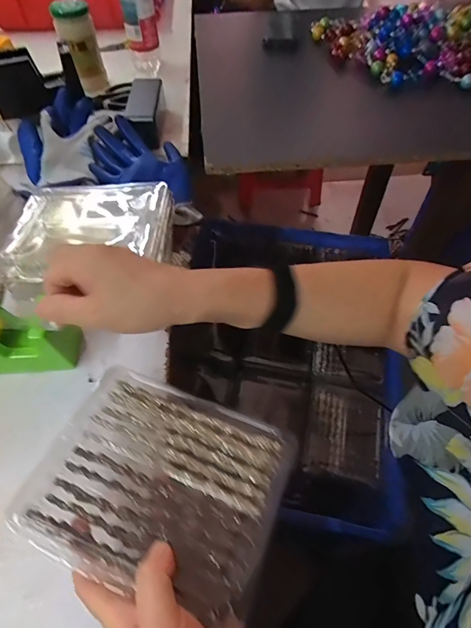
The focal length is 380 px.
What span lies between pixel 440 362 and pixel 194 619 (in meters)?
0.247

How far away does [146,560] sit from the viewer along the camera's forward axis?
247mm

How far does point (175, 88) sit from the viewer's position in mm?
726

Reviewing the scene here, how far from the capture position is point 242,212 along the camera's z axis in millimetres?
1581

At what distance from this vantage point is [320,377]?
29.60 inches

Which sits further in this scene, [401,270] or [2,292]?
[2,292]

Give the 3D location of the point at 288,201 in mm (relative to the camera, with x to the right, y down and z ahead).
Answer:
(215, -457, 1522)

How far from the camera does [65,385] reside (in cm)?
39.6

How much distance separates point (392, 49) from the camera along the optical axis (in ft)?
2.327

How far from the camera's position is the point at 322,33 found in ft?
2.485

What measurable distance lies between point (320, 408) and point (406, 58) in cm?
68.6

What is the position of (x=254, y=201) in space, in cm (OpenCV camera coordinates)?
(7.9, -46.1, 154.3)

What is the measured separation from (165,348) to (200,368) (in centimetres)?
38.4

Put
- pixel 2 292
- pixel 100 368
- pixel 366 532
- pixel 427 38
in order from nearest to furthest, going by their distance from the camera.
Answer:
pixel 100 368 → pixel 2 292 → pixel 366 532 → pixel 427 38

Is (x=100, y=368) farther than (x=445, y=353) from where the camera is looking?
Yes

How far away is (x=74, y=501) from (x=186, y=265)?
0.292 meters

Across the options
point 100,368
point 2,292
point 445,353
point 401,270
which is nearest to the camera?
point 445,353

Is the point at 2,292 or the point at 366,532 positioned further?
the point at 366,532

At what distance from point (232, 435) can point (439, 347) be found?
181mm

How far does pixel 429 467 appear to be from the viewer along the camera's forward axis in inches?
12.65

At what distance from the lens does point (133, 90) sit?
2.034 feet

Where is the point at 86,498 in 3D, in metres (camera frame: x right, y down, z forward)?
(-0.115, 0.143, 0.293)

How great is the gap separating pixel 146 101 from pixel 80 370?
1.428 ft
